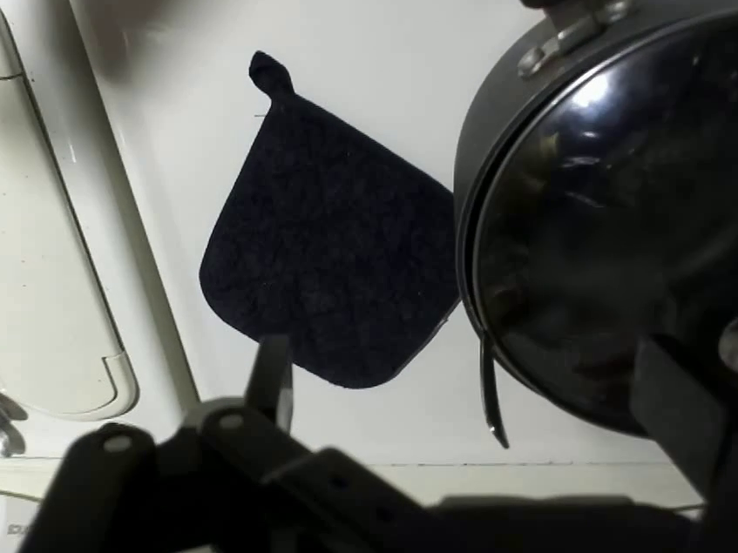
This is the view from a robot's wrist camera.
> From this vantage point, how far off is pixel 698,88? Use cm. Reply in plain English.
Around 22.1 centimetres.
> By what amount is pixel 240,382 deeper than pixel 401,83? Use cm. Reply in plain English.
Around 12.4 centimetres deeper.
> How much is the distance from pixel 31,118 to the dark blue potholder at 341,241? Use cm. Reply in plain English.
They're about 19.9 centimetres apart.
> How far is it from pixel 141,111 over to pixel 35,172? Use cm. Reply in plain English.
About 8.2 centimetres.
